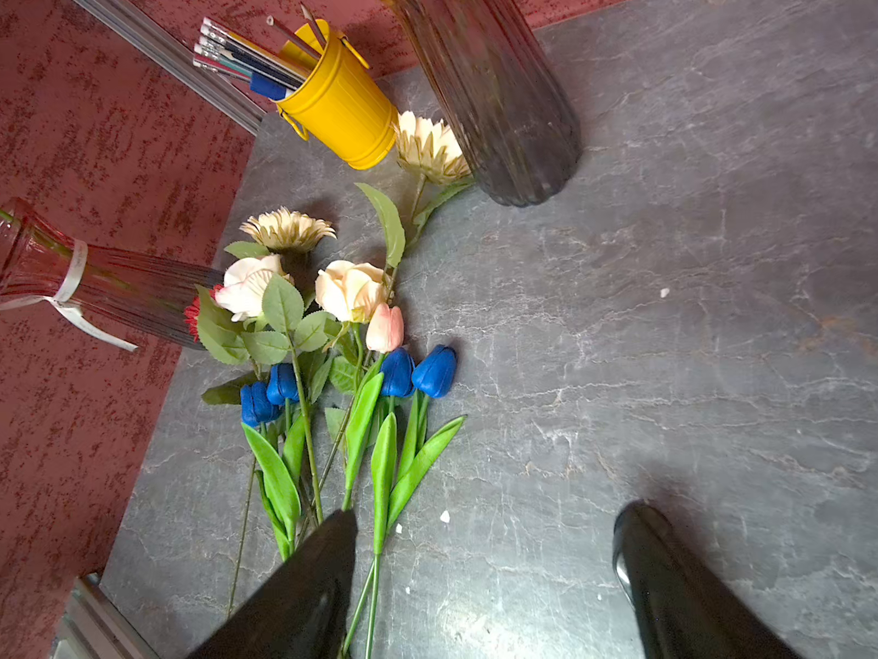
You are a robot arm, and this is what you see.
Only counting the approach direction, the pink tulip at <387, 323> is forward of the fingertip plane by 25.2 cm.
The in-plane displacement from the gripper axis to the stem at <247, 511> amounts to 25.7 cm to the left and 25.9 cm down.
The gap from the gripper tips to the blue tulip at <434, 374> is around 22.5 cm.
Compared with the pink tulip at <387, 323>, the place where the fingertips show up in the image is lower.
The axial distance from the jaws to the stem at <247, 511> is 20.6 cm.
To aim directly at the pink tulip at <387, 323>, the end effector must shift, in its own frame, down.
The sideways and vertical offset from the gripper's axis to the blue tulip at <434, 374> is 4.5 cm to the left and 9.0 cm down.
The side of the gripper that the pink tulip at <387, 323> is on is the left.
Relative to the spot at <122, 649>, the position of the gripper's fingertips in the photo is higher.
